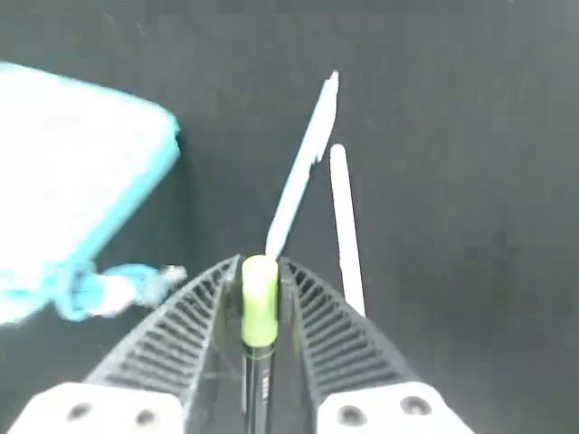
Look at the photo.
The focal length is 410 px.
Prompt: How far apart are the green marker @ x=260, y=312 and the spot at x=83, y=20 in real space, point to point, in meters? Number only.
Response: 0.303

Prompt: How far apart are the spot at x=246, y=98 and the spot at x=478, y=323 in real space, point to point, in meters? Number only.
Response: 0.241

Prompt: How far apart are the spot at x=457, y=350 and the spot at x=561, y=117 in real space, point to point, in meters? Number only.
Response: 0.207

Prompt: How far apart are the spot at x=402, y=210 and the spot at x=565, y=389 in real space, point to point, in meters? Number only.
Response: 0.173

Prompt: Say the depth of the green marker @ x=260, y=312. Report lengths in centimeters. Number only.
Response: 12.6

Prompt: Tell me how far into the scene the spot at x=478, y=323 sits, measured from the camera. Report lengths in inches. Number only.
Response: 11.8

